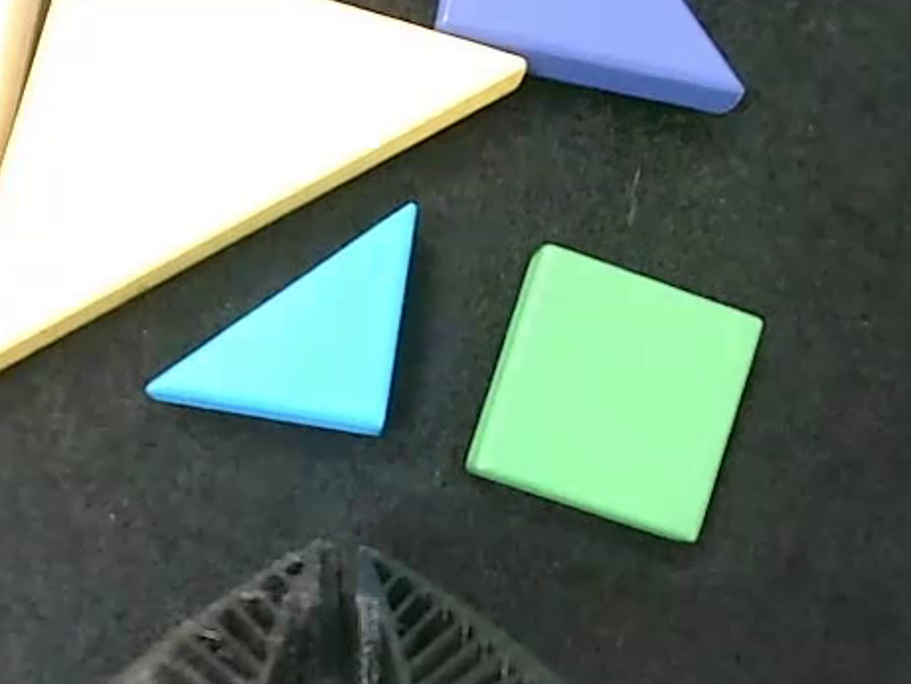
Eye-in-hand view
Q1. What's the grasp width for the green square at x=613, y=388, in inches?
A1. Probably around 1.4 inches.

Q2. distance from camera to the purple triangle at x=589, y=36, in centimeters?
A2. It's roughly 13.6 centimeters from the lens.

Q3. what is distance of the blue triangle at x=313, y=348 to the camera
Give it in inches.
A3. It's about 5.0 inches away.

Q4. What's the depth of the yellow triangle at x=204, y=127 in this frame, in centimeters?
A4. Approximately 13.2 centimeters.

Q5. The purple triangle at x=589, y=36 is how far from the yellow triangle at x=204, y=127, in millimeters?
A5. They're about 59 millimeters apart.

